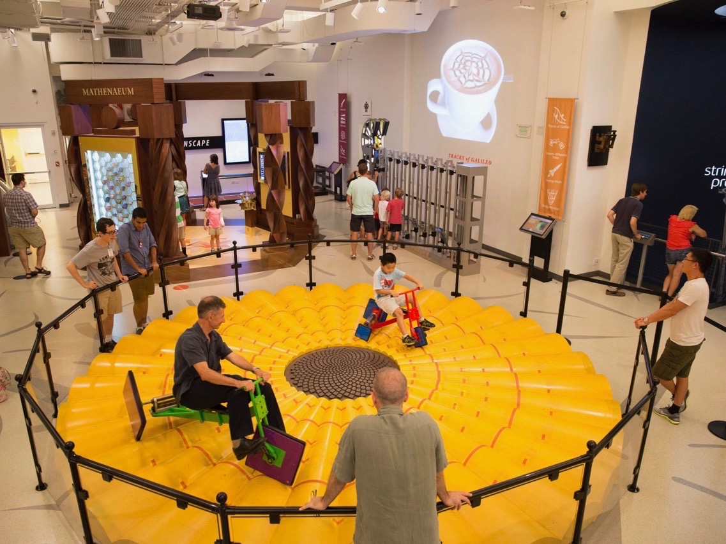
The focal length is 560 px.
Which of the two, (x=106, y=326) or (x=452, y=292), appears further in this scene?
(x=452, y=292)

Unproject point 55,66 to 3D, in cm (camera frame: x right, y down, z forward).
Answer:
(-820, -550, 1500)

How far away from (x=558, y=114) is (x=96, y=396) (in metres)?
7.81

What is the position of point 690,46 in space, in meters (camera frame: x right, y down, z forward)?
(4.76, -3.29, 8.18)

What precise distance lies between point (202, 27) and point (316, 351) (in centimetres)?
1020

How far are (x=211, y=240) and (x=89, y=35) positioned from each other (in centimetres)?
698

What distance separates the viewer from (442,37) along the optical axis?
1186 centimetres

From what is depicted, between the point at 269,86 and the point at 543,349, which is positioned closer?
the point at 543,349

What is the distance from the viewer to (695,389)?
6043mm

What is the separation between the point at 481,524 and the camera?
3.63 metres

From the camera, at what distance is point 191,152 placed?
17.7 metres

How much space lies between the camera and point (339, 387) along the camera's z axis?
18.7 ft

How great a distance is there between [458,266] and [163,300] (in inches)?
160

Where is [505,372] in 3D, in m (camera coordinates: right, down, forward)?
(1.47, 1.04, 5.81)

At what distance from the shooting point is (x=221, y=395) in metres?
4.34

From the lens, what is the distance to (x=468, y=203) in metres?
9.71

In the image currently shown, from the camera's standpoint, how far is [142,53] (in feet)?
47.2

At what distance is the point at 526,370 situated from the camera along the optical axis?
584 centimetres

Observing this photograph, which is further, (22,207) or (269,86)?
(269,86)

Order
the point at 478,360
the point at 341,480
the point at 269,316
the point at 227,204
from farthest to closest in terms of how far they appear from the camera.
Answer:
the point at 227,204, the point at 269,316, the point at 478,360, the point at 341,480

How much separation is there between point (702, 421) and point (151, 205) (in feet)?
27.9

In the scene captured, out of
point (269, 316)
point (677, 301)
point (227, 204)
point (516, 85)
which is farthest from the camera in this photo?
point (227, 204)

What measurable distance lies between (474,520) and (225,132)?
16433 millimetres
